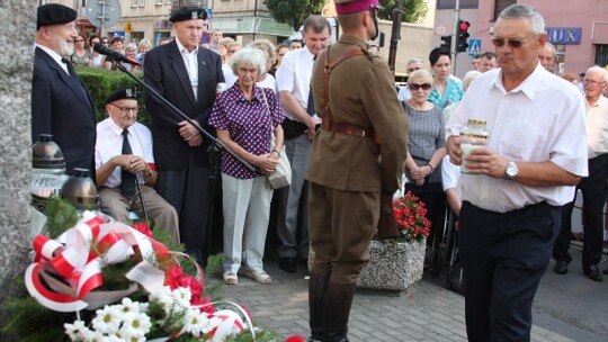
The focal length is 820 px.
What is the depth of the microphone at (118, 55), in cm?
502.7
